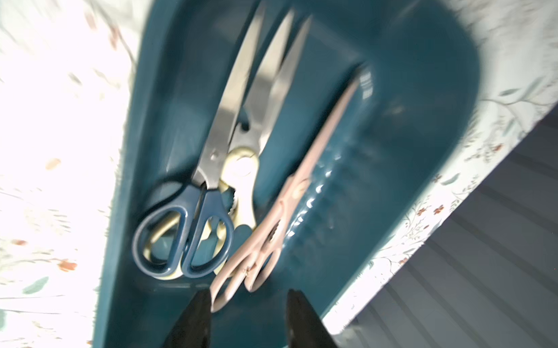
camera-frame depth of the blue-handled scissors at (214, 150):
0.137 meters
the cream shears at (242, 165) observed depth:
0.152 meters
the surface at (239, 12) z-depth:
0.119 meters
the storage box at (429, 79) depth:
0.136 meters
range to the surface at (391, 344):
0.465 meters
